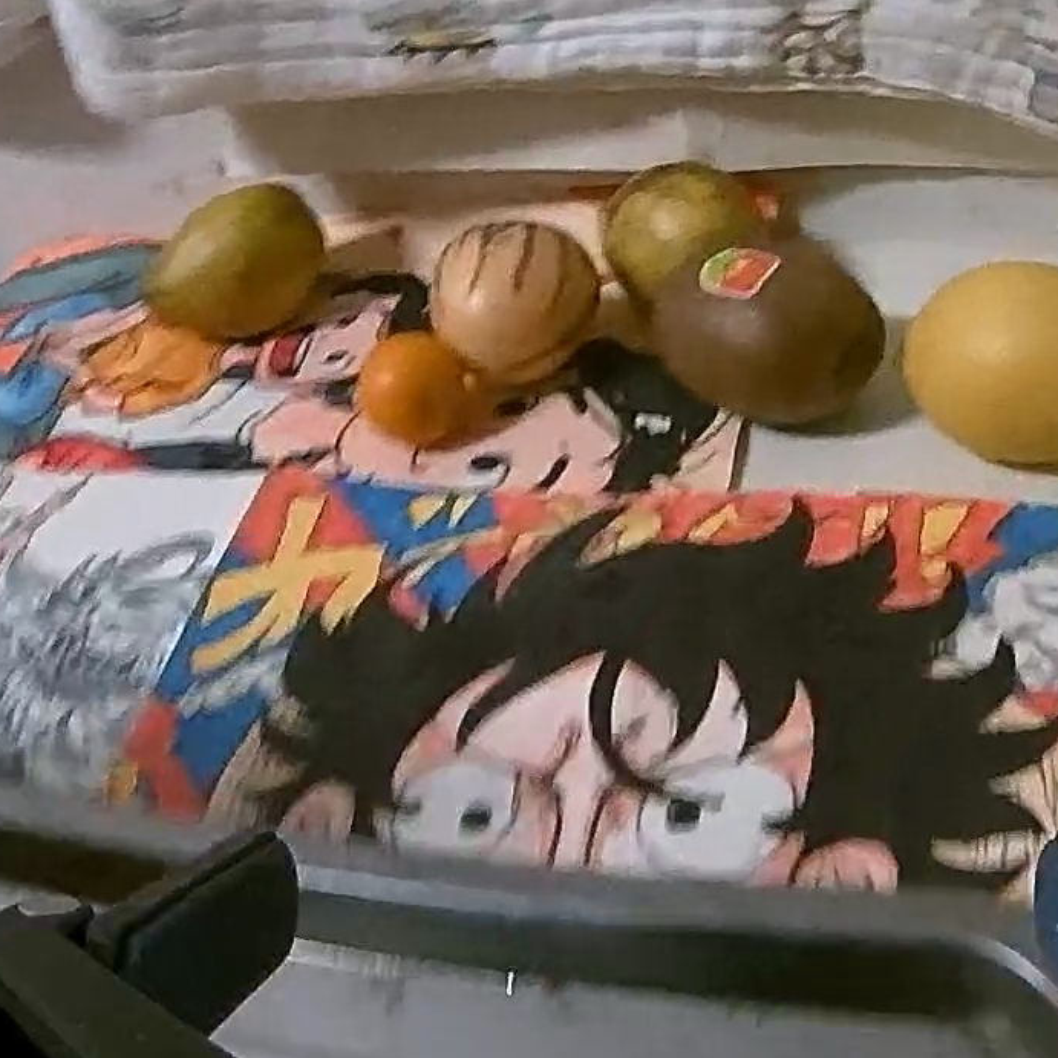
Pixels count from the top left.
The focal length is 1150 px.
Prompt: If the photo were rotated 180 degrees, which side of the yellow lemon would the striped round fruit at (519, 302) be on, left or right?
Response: right

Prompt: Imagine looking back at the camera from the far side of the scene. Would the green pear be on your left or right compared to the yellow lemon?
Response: right

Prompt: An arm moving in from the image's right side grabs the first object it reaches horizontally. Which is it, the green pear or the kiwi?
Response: the kiwi

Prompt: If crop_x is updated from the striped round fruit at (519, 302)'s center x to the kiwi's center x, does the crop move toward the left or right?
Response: right

